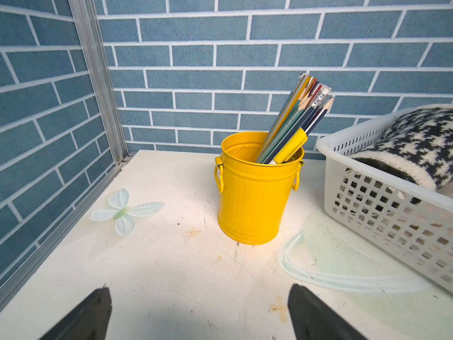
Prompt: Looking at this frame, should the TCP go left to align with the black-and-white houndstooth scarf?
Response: No

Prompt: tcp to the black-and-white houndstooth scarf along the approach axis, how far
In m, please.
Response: 0.151 m

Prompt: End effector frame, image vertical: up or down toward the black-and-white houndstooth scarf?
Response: Up

